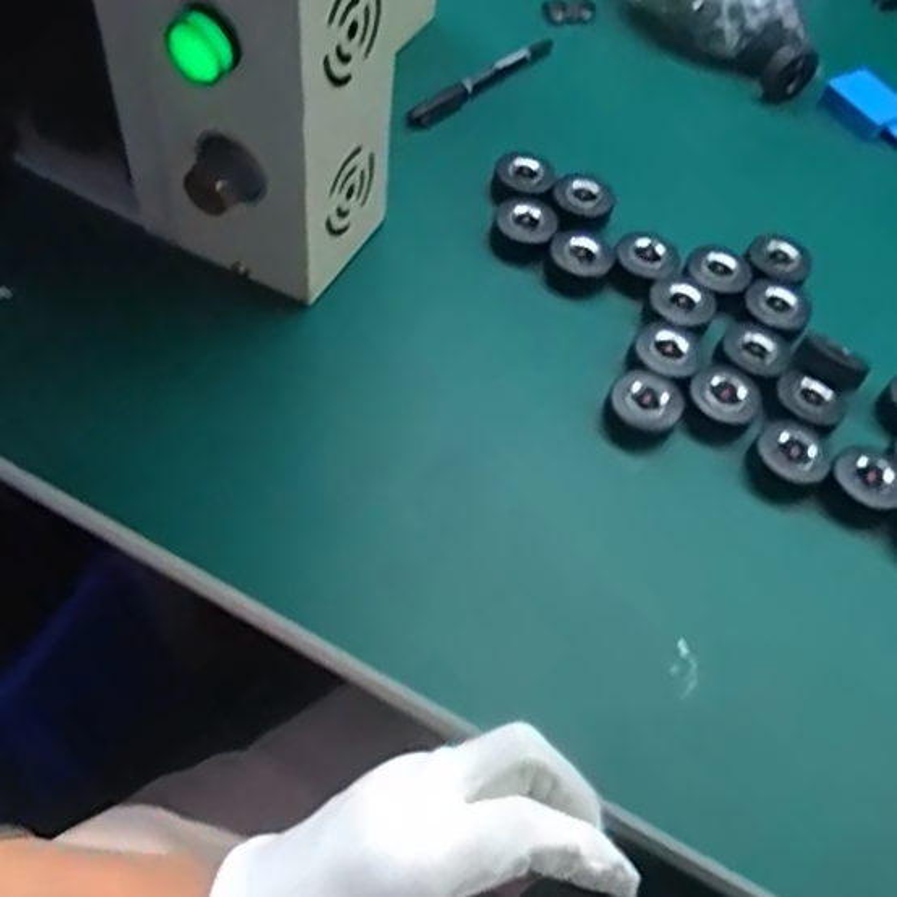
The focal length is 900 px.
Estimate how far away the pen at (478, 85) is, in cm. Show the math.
Opposite edges: (408, 125), (549, 39)
Physical size parallel to the image plane ≈ 11.4 cm
Size in pixels = √((549 − 408)² + (125 − 39)²) = 165 px
Depth = focal length × physical size / size in pixels = 900 × 11.4 / 165 = 62.2 cm
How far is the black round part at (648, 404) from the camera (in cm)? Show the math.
Opposite edges: (603, 409), (684, 409)
Physical size parallel to the image plane ≈ 4.2 cm
Size in pixels = 684 − 603 = 81 px
Depth = focal length × physical size / size in pixels = 900 × 4.2 / 81 = 46.7 cm
